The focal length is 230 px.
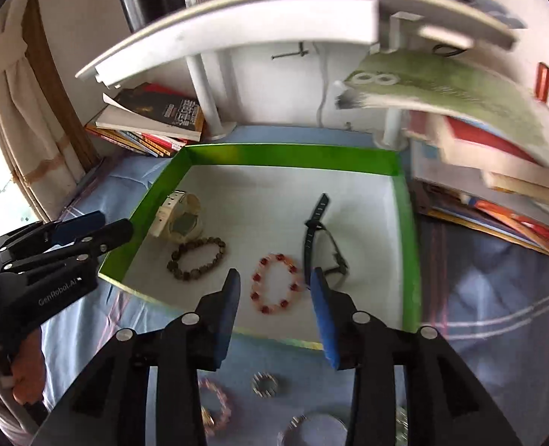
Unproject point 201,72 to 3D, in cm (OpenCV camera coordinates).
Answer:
(-13.4, -27.2, 34.2)

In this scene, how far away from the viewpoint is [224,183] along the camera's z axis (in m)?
0.322

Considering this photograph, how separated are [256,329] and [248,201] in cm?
16.7

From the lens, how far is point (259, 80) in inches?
15.71

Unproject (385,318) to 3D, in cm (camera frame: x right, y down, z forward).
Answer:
(10.3, 9.0, 18.5)

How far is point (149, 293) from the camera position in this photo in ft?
0.776

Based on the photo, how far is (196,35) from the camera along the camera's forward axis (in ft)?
0.357

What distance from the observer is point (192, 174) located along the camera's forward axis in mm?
314

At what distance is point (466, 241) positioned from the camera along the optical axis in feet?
0.670

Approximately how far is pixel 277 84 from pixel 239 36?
0.334m

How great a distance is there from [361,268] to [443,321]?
0.109m

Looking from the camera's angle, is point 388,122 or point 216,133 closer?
point 388,122

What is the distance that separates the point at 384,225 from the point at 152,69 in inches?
23.38

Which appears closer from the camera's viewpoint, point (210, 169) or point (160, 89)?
point (210, 169)

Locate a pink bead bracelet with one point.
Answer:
(220,408)

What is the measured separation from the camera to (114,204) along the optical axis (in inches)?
13.93

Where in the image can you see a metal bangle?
(310, 433)

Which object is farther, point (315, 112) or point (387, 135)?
point (315, 112)

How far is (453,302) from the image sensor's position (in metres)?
0.178
